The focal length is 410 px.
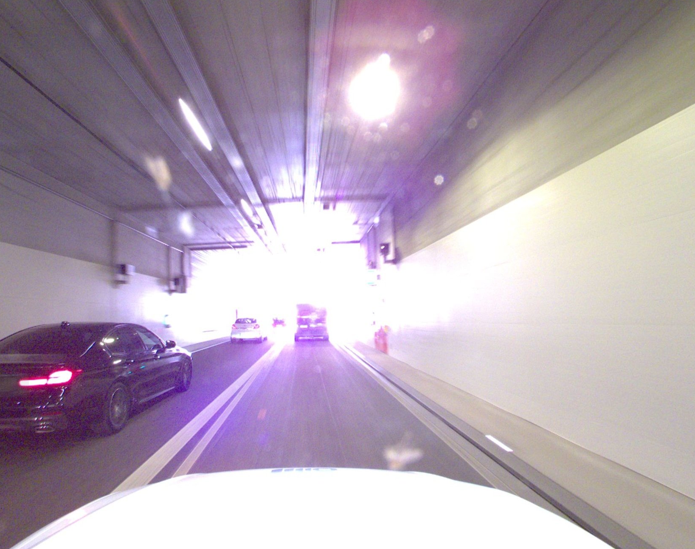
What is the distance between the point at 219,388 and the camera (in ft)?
26.8

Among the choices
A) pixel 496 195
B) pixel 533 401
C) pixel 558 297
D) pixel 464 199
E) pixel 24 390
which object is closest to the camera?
pixel 24 390

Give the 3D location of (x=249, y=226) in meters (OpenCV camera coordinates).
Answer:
(-3.88, -1.80, 15.55)

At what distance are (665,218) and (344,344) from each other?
1688 centimetres

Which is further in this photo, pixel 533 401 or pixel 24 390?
pixel 533 401

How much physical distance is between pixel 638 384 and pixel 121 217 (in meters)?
13.9

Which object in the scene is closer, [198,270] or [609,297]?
[609,297]

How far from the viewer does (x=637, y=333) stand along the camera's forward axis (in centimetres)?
401

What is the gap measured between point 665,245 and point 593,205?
96 cm

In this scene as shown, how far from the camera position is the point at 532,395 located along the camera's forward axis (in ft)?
18.6

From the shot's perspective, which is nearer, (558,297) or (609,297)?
(609,297)

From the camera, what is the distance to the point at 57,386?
3.70 m

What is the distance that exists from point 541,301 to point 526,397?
1.35 meters

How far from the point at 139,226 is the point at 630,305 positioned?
14636mm

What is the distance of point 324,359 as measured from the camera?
43.8ft

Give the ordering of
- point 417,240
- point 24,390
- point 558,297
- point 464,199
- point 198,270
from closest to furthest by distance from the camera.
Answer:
1. point 24,390
2. point 558,297
3. point 464,199
4. point 417,240
5. point 198,270

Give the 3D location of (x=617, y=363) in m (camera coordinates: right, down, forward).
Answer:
(2.52, 0.86, 4.22)

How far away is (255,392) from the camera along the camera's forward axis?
25.3 feet

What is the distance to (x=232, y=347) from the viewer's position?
18496mm

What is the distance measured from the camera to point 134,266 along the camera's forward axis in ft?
45.1

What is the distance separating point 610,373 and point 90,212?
1232 cm

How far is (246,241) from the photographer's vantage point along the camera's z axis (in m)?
19.7

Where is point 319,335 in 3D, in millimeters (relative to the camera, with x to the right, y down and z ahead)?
(-1785, 3368, 22611)
